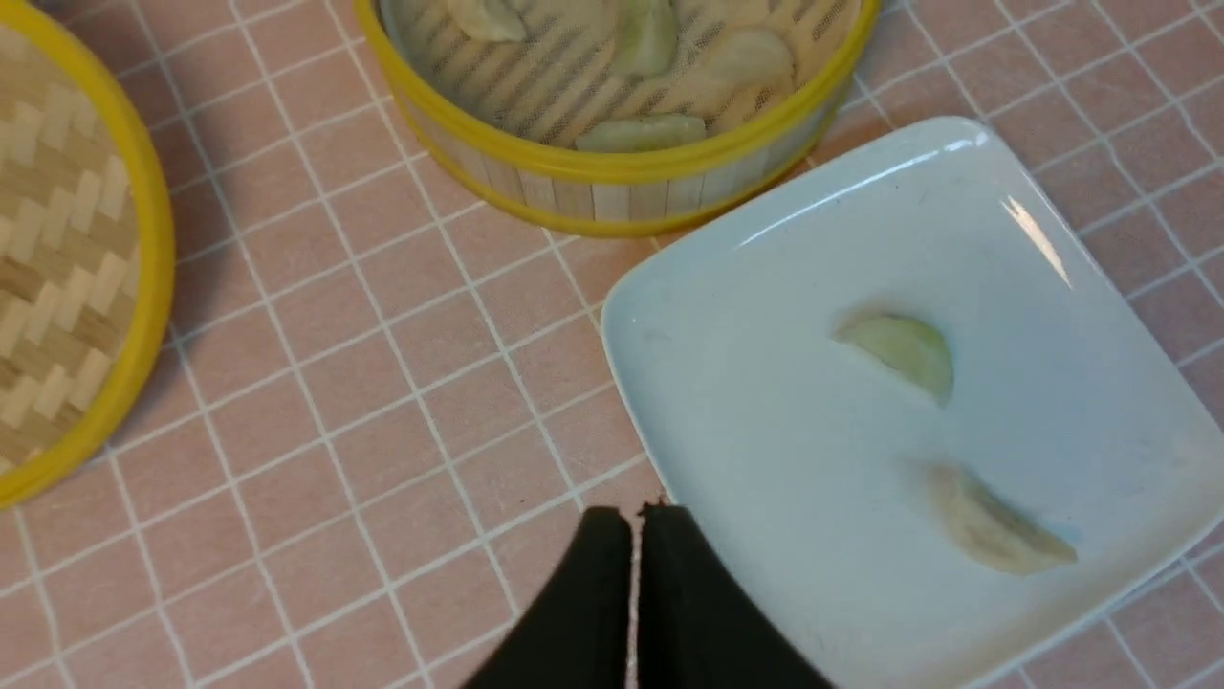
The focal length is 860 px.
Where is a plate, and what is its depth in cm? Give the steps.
Location: (765, 431)
Endpoints: (750, 203), (1076, 633)
Span in the image = √((1076 − 750)² + (633 − 203)²) = 540 px
Actual span ≈ 24.3 cm
Distance = focal length × actual span ÷ span in the image = 860 × 24.3 ÷ 540 = 38.7 cm
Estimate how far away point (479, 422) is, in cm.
41.9
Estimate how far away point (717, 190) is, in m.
0.42
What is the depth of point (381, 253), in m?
0.44
